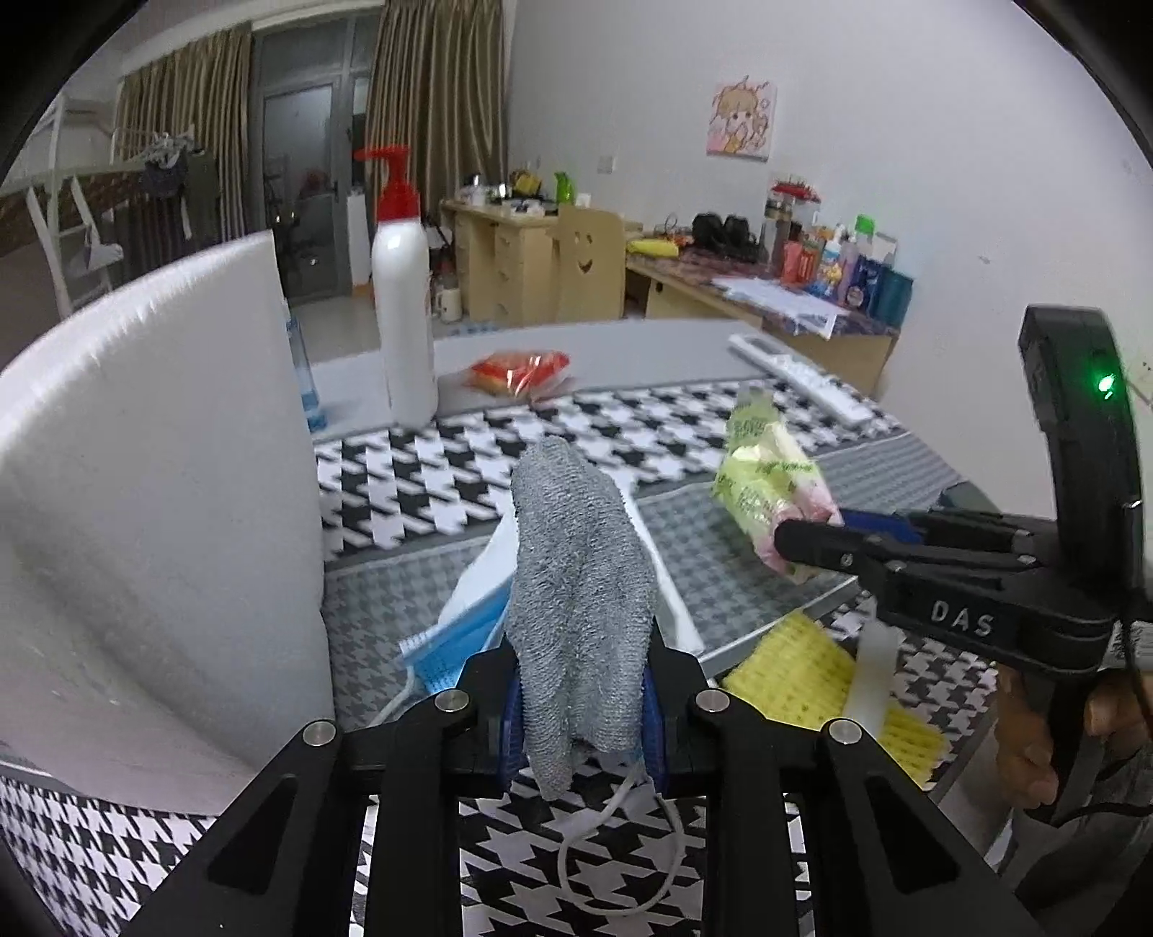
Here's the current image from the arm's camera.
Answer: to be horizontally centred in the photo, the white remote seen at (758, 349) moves left.
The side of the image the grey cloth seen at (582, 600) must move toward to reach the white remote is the right.
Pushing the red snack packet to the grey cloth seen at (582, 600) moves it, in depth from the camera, closer
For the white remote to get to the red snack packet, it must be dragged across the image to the left.
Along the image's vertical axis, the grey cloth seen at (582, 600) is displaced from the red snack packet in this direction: down.
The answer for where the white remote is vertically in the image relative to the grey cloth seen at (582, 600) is up.
